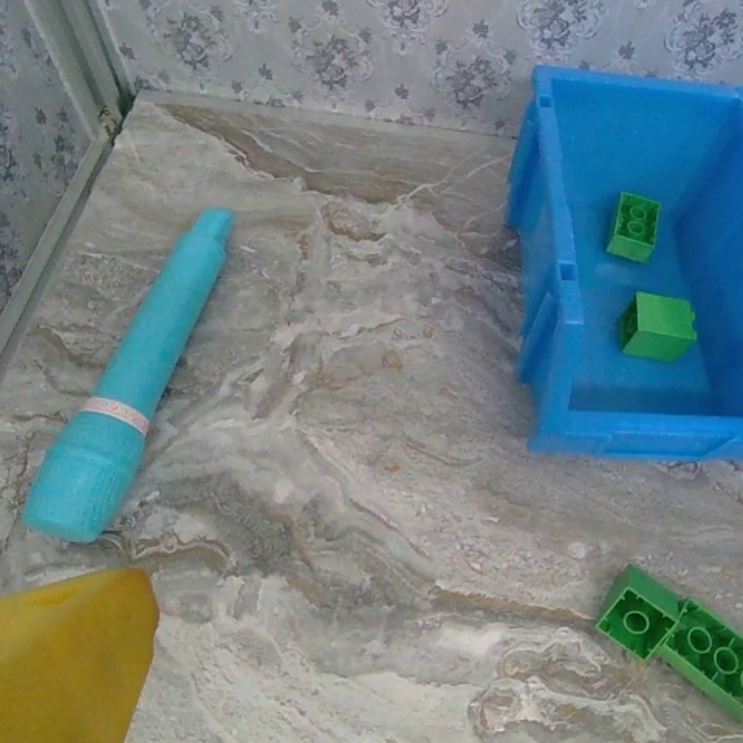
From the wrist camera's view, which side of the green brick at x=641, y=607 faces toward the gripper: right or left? left
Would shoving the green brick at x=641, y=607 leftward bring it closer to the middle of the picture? yes
